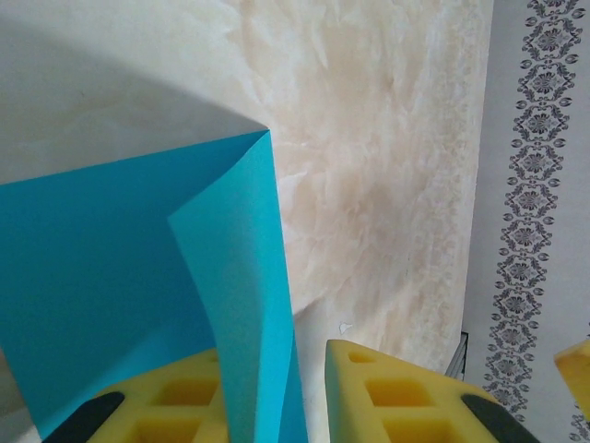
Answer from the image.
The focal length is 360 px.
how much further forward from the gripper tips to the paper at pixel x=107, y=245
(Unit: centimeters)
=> About 0.7 cm along the axis.
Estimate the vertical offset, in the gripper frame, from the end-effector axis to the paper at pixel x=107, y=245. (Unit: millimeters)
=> In the tool frame, the vertical correction needed to align with the paper at pixel x=107, y=245 is 29 mm up.
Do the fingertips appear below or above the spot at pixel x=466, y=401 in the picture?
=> In the picture, the fingertips are above the spot at pixel x=466, y=401.
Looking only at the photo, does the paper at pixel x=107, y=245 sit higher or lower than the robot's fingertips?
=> In the photo, the paper at pixel x=107, y=245 appears higher than the robot's fingertips.
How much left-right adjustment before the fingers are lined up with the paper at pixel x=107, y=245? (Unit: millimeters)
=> 45 mm left to line up with the paper at pixel x=107, y=245.
